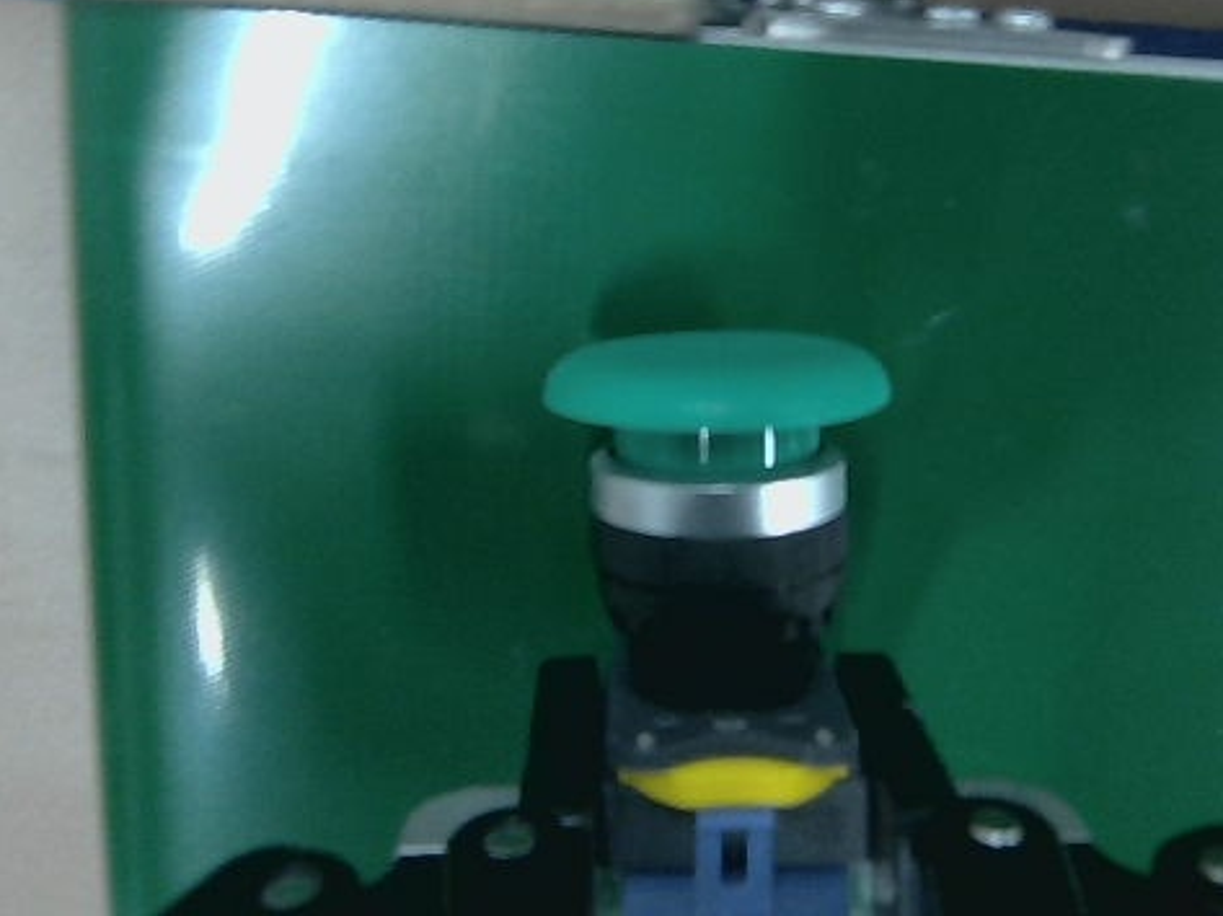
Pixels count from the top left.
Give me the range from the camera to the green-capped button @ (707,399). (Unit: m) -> 0.136 meters
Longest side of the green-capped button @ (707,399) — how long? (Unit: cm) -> 4.0 centimeters
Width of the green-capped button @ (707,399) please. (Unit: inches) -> 0.7 inches
